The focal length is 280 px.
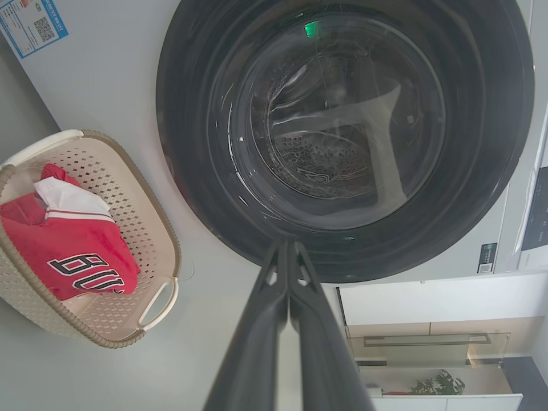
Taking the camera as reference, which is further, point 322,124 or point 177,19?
point 322,124

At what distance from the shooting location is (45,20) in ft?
1.137

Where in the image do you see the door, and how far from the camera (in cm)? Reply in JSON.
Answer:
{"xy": [190, 115], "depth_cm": 36.6}

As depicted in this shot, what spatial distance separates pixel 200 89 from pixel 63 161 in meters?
0.233

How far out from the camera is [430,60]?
12.62 inches

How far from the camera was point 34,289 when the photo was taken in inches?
10.67

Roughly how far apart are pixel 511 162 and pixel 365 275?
23.4 cm

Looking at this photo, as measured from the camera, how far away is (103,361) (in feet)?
1.602

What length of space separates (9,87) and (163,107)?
260 mm

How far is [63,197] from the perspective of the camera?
0.384 metres

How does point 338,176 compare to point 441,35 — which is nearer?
point 441,35

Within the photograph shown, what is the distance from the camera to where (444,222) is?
1.212 feet

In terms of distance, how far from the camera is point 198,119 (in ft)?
1.221

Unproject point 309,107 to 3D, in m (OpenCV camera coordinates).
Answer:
(0.053, -0.146, 0.415)

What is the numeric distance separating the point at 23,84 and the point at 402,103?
55.5cm

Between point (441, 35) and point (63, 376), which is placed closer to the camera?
point (441, 35)

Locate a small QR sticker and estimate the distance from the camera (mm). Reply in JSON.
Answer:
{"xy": [487, 258], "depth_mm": 408}

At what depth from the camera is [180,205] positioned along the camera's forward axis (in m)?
0.475

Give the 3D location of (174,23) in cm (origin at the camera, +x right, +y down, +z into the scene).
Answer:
(-11.2, -20.6, 31.2)
